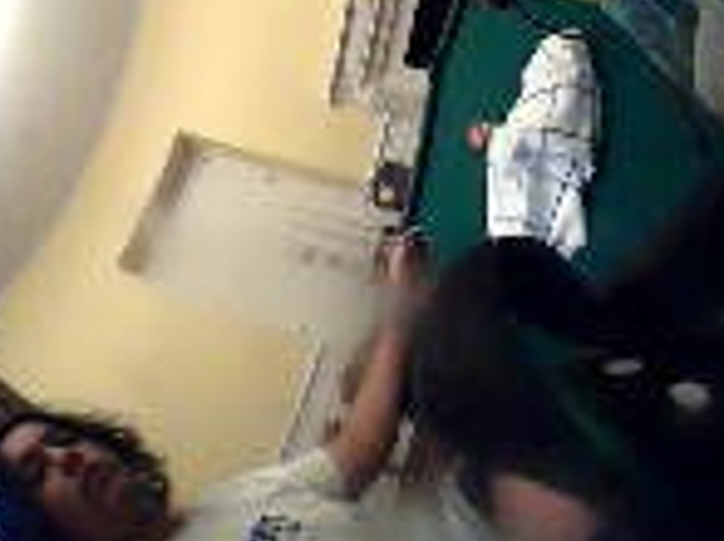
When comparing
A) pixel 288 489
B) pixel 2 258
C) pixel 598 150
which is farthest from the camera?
pixel 2 258

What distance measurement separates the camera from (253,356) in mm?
2944

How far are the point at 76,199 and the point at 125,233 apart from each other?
73.3 centimetres

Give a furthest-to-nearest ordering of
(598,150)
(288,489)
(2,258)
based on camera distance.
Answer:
(2,258) > (288,489) > (598,150)

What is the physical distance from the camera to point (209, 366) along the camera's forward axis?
279.3 cm

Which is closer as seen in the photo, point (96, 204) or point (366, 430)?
point (366, 430)

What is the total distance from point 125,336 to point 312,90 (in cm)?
258.2

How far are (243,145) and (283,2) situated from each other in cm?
135.7

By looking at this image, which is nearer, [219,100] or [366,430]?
[366,430]

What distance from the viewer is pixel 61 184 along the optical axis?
9.327 ft

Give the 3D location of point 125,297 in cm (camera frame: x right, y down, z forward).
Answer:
(-190.4, 33.3, 284.9)

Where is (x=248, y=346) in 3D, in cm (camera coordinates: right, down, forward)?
(-84.8, 62.6, 297.6)

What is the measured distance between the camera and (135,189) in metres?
3.188

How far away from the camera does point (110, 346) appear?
2.624m

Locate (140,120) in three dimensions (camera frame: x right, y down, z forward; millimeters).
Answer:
(-2165, -1393, 3121)

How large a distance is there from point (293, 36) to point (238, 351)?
2.648 metres

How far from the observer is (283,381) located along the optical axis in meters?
2.914

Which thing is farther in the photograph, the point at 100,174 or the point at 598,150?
the point at 100,174

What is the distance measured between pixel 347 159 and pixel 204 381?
2.147 m

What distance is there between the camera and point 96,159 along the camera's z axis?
122.46 inches

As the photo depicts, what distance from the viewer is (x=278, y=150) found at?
3.242 metres

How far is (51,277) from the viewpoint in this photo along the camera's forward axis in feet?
8.980

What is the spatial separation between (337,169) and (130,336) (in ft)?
7.323
